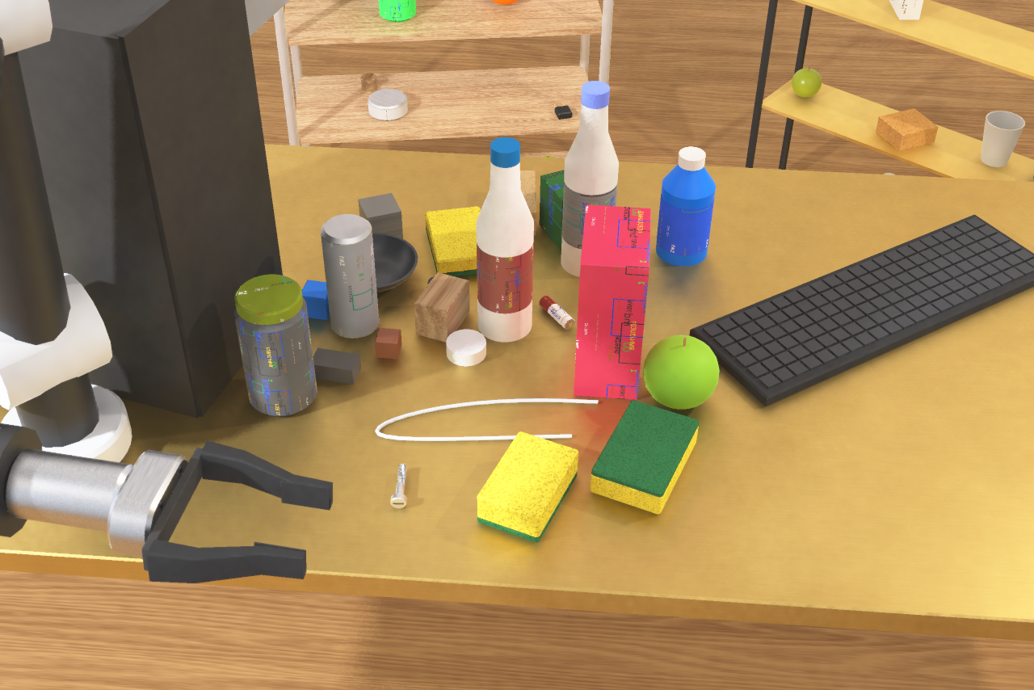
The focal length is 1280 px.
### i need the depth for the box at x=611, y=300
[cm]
125 centimeters

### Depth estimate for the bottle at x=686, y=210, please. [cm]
146 centimeters

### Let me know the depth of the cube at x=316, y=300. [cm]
141 centimeters

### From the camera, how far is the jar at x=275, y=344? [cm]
124 centimeters

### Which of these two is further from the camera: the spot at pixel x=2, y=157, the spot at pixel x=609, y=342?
The spot at pixel x=609, y=342

